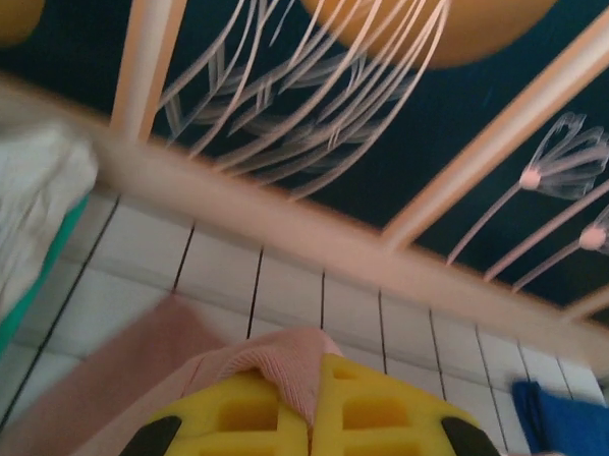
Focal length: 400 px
<question>does pixel column 604, row 286 sit closer to the lens than pixel column 198, row 344 does
Return a boolean.</question>
<answer>False</answer>
<question>camera to pixel column 520, row 429 distance pls
In inches, please.</question>
<answer>~23.6 inches.</answer>
<question>Tell me how far into the scene pixel column 354, row 8 sits, measured from the camera. In inches, please.</question>
<answer>~13.2 inches.</answer>
<question>need distance pixel column 166, row 236 to pixel column 198, row 344
In inches, please.</question>
<answer>~5.8 inches.</answer>
<question>How far away from the viewer does pixel column 219, row 261 sit in inches?</question>
<answer>~20.7 inches.</answer>
<question>How far from the camera would you say pixel column 248, row 91 is in inches?</question>
<answer>~15.5 inches.</answer>
<question>What's the z-distance of pixel column 166, row 236 from the camera in inches?</question>
<answer>~20.1 inches.</answer>
